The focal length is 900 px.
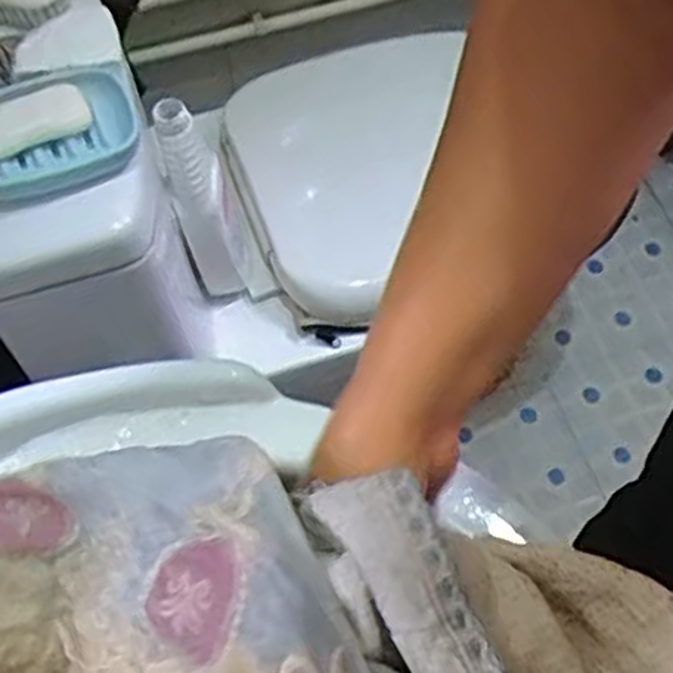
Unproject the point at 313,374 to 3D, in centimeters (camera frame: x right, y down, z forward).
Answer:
(-2.3, 3.8, 90.0)

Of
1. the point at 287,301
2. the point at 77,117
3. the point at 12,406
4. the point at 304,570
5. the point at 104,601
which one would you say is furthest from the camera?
the point at 287,301

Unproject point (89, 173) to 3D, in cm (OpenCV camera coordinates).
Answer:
(-17.8, -11.6, 65.4)

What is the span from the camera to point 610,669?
35.9 cm

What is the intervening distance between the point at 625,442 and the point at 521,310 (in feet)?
3.24

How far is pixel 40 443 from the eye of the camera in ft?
1.51

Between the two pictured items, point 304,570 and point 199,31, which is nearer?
point 304,570

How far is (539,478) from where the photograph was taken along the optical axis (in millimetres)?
1275

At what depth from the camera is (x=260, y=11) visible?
1.40 m

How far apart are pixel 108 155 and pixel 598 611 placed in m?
0.46

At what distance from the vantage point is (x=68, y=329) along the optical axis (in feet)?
2.56

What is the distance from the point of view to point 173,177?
0.78m

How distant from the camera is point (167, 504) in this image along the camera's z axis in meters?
0.37

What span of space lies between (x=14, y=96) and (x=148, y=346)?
277 mm

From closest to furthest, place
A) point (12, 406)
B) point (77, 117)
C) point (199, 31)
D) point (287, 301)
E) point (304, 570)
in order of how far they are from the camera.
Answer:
point (304, 570)
point (12, 406)
point (77, 117)
point (287, 301)
point (199, 31)

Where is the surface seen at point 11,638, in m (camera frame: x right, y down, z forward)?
(-0.151, 0.140, 0.405)

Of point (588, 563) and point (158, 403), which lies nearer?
point (588, 563)

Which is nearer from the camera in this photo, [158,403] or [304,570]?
[304,570]

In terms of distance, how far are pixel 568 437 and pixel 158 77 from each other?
81.0cm

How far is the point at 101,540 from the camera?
0.40 metres

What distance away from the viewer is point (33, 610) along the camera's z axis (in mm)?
419

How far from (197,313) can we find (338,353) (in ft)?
0.49

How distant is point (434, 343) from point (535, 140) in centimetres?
8.7
